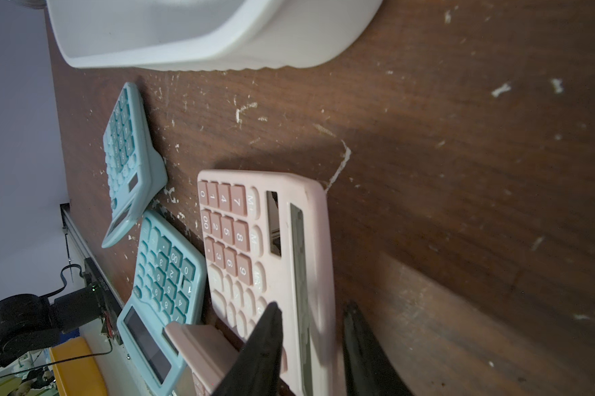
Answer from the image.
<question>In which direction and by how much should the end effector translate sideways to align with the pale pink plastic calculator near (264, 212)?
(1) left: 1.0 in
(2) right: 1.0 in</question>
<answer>1</answer>
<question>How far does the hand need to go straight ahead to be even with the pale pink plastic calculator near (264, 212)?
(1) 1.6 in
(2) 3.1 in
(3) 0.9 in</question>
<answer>1</answer>
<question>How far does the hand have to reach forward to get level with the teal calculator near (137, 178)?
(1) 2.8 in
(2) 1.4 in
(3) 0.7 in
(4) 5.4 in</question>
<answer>4</answer>
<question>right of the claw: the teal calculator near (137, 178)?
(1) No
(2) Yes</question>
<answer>1</answer>
